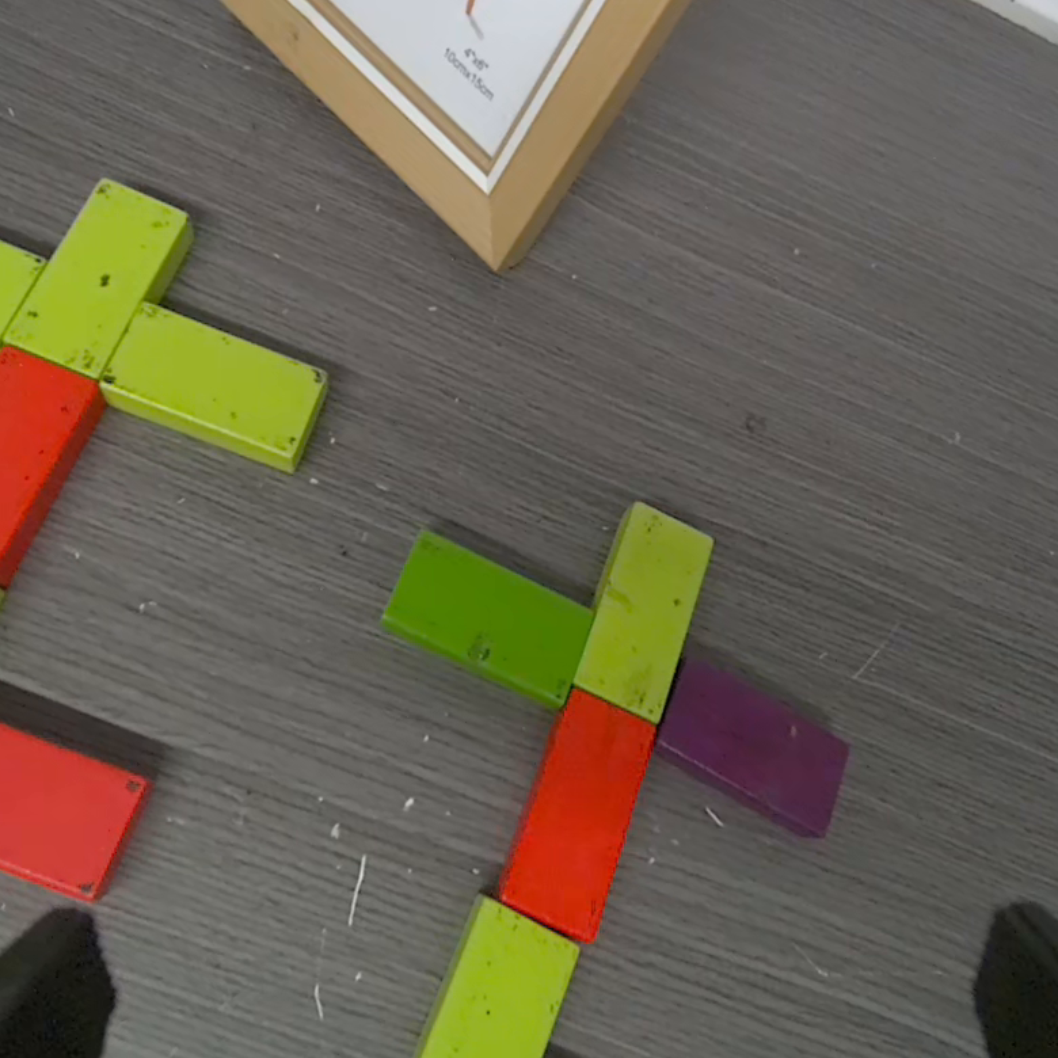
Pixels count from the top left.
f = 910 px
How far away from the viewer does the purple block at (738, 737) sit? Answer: 278 mm.
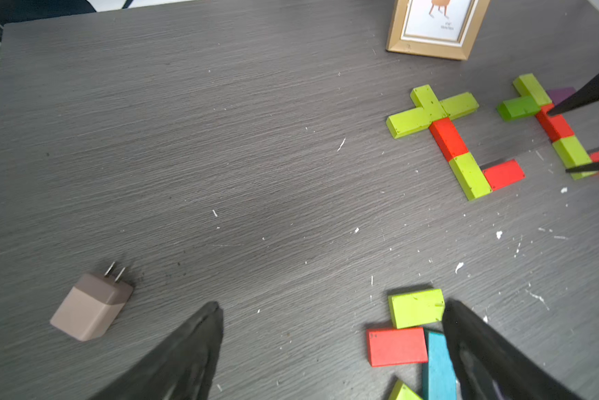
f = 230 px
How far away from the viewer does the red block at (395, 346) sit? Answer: 239 mm.
